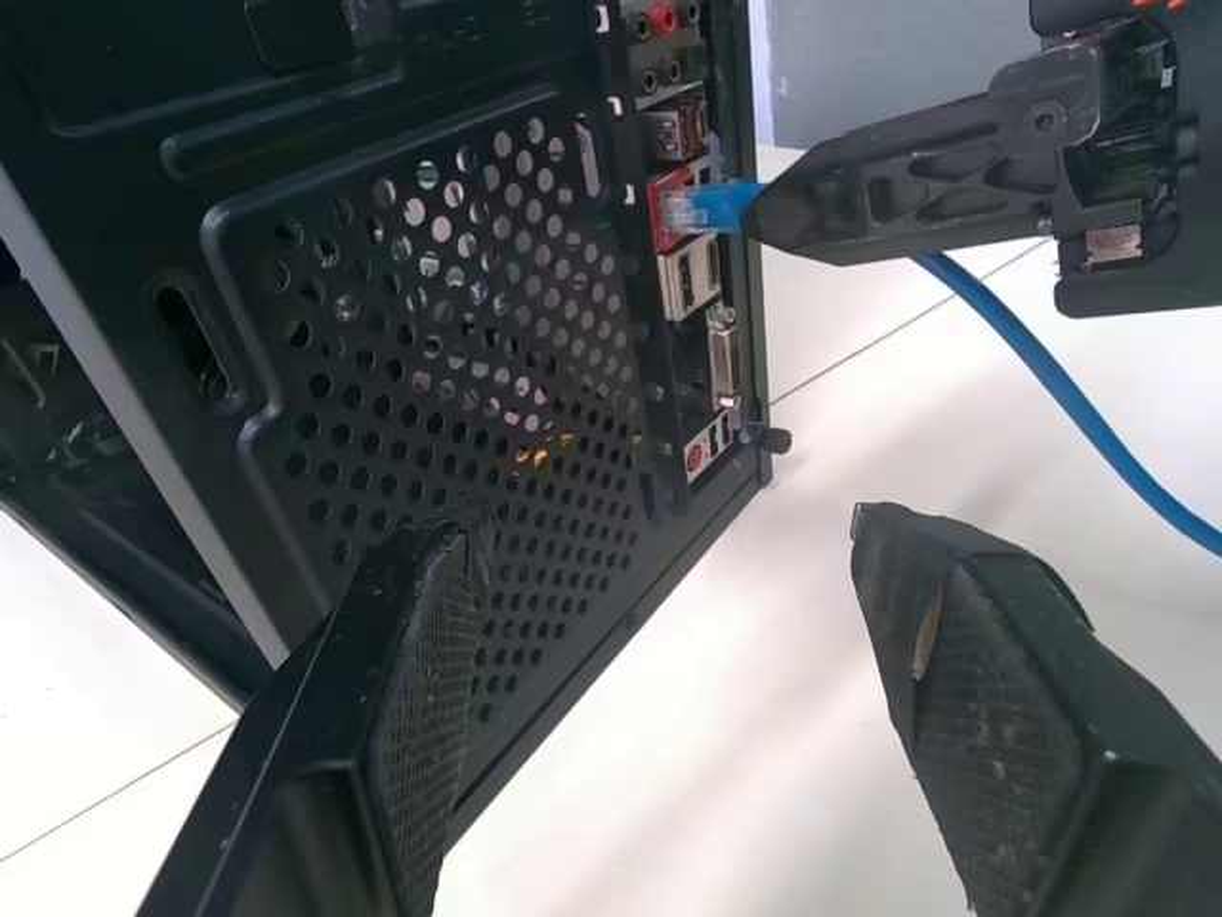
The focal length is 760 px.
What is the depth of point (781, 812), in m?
0.184
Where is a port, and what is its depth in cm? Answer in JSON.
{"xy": [684, 272], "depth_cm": 21.8}
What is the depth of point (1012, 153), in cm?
13.1
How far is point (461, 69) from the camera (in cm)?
14.2
